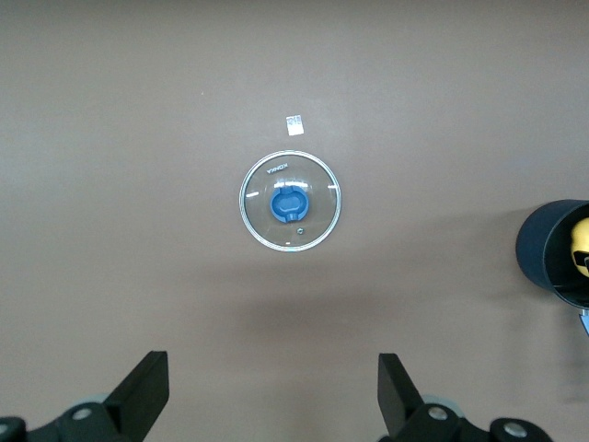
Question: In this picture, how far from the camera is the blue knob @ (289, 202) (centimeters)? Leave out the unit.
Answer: 57.3

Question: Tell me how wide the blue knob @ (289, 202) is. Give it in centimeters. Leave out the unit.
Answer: 6.2

